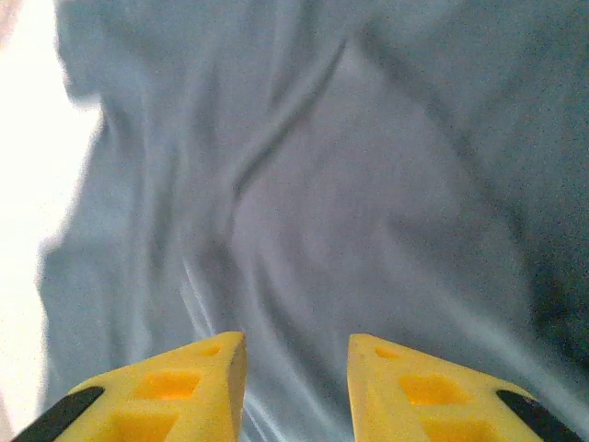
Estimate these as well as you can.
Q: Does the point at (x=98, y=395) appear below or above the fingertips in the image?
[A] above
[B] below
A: [B] below
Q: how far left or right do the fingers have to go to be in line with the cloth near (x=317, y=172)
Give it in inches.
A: 0.4 inches right
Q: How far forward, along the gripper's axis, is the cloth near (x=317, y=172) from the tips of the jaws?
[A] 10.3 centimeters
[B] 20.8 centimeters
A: [A] 10.3 centimeters
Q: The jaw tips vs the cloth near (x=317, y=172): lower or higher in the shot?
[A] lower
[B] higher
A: [A] lower
